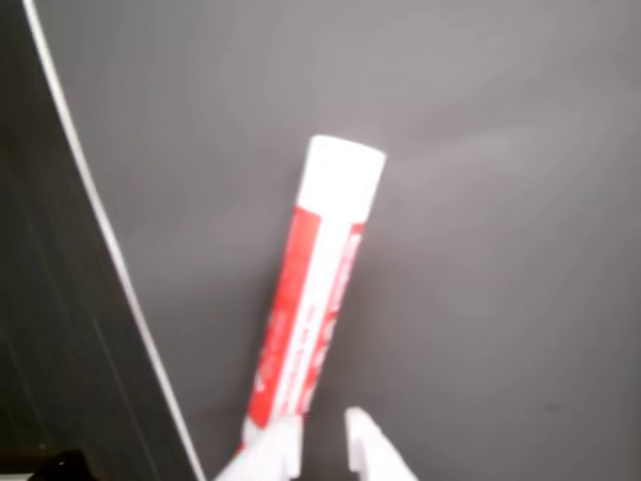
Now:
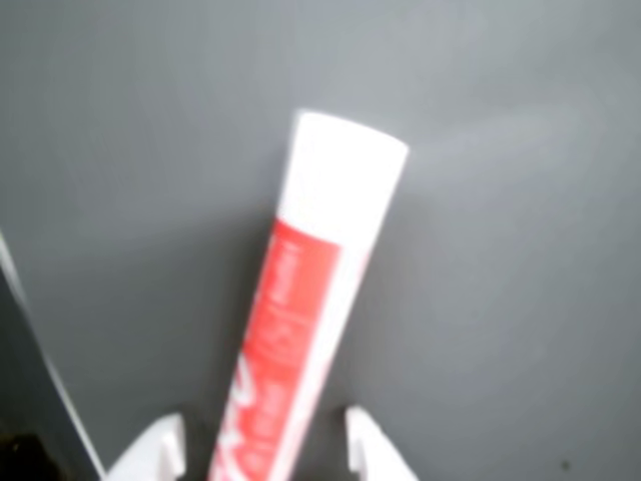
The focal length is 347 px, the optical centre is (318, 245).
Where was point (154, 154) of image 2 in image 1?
[229, 173]
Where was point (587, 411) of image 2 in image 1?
[576, 372]
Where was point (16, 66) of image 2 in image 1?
[130, 111]
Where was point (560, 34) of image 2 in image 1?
[526, 73]
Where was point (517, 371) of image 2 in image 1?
[512, 336]
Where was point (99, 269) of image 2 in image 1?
[185, 258]
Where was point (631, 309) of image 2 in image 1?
[604, 282]
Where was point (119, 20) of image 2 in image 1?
[207, 79]
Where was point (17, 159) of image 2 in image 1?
[129, 178]
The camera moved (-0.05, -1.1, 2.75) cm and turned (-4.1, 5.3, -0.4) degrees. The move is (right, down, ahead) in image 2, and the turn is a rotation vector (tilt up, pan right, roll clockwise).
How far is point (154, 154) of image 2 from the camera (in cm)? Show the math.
Match in image 1: (229, 173)
Lens distortion: small
Corrected for the turn = (229, 173) rotated by (4.1, -5.3, 0.4) degrees = (192, 143)
Shift in x = 192 - 154 = 38 px
Pixels from centre = 192 - 318 = -126 px
Depth = (focal length * move right - pixels from centre * move ahead) / shift = (347 * (-0.05) - (-126) * 2.75) / 38 = (-17.35 - (-346.5)) / 38 = 329.15 / 38 = 8.7 cm
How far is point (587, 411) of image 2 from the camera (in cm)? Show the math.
Match in image 1: (576, 372)
Lens distortion: small
Corrected for the turn = (576, 372) rotated by (4.1, -5.3, 0.4) degrees = (524, 339)
Shift in y = 339 - 411 = -72 px
Pixels from centre = 339 - 245 = 94 px
Depth = (focal length * move down - pixels from centre * move ahead) / shift = (347 * (-1.1) - 94 * 2.75) / (-72) = (-381.7 - 258.5) / (-72) = -640.2 / (-72) = 8.9 cm
